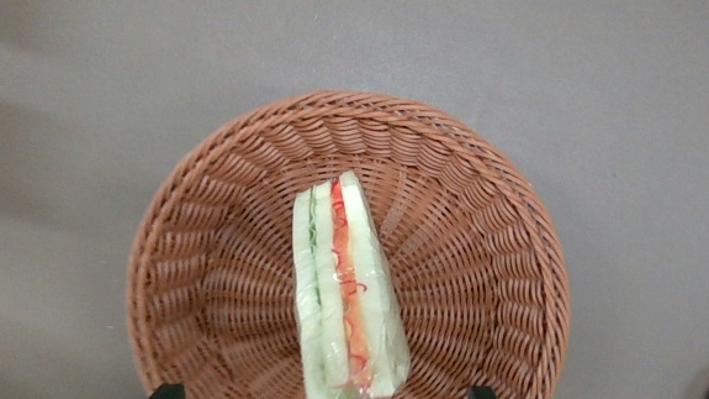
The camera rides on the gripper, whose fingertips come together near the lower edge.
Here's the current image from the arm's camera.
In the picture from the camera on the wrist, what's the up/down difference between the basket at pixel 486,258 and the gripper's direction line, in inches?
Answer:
0.3 inches up
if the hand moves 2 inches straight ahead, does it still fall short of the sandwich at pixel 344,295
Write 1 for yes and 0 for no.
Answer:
1
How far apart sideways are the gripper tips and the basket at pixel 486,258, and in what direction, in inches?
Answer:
4.0 inches to the right
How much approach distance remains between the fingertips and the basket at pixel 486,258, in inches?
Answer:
7.4 inches
